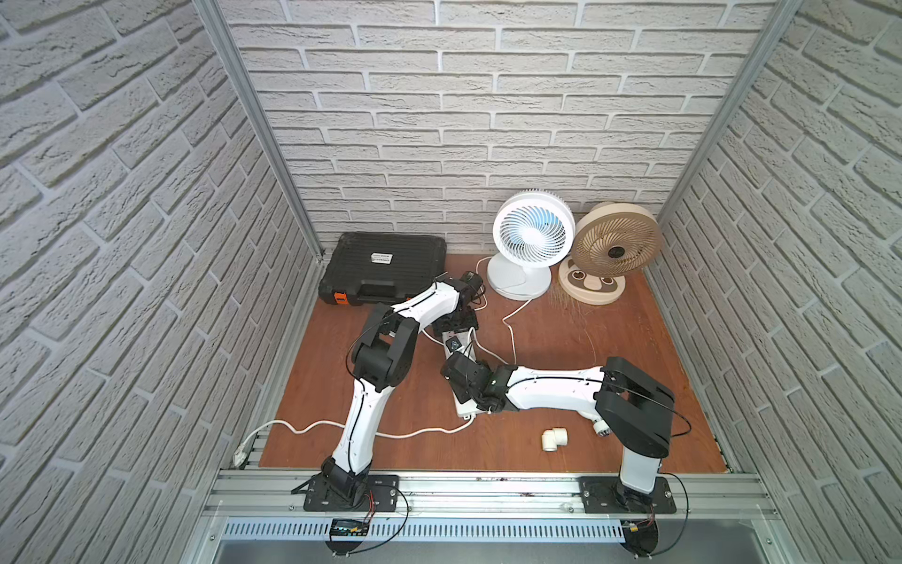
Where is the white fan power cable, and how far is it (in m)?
(509, 313), 1.052 m
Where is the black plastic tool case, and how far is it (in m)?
(364, 269), 1.088 m
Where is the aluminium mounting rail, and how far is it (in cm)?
(452, 497), 77.7 cm
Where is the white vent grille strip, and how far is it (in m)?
(311, 531), 0.712 m
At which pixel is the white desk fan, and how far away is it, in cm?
(533, 231), 90.5 cm
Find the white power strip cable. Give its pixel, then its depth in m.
(238, 457), 0.826 m
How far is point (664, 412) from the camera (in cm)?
48.9
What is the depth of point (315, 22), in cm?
73.7
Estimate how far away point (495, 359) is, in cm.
95.1
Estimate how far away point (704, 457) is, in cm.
81.8
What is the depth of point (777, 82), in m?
0.73
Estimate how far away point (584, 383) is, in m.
0.52
